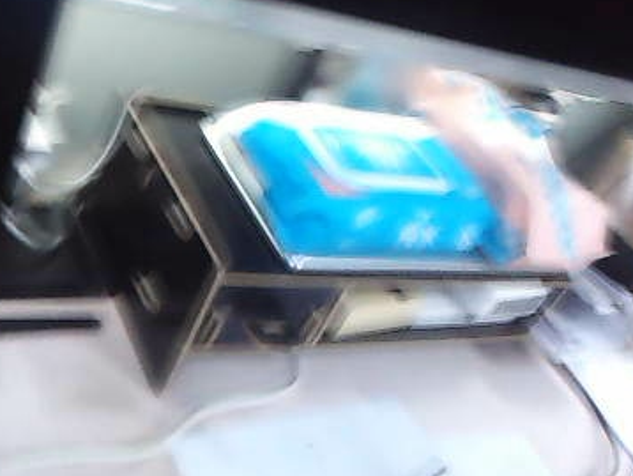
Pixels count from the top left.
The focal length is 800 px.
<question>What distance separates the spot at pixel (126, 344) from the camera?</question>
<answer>around 0.562 m</answer>
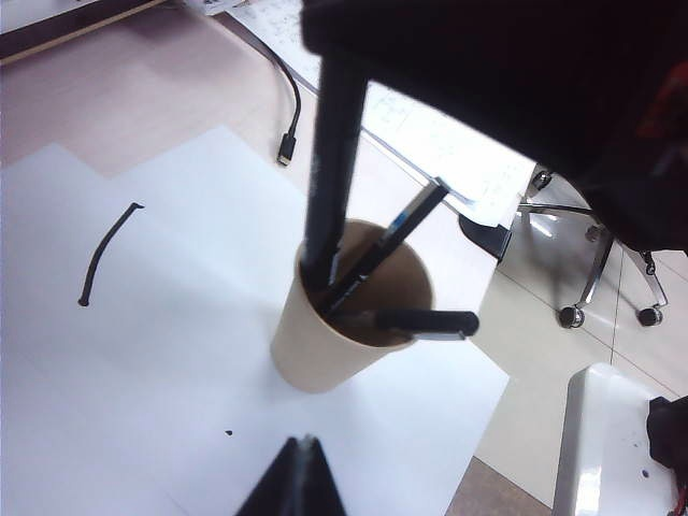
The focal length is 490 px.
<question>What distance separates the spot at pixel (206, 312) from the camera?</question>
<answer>around 0.299 m</answer>
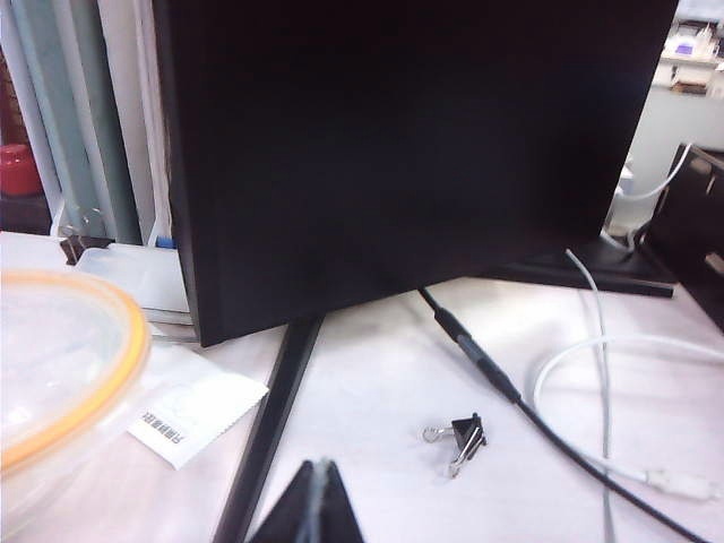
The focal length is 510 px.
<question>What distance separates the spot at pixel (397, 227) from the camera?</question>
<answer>around 0.334 m</answer>
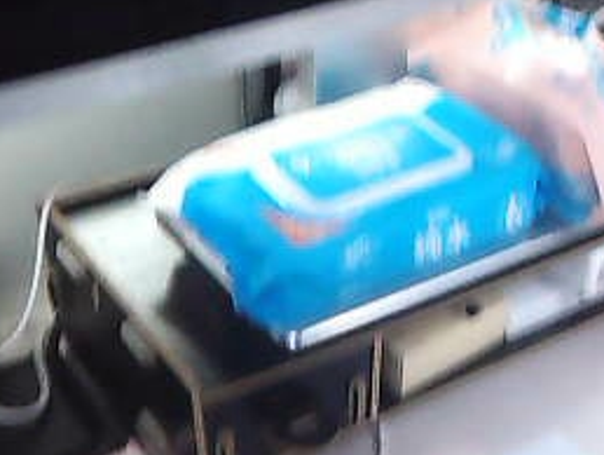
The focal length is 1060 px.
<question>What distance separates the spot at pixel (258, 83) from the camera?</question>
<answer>around 0.726 m</answer>
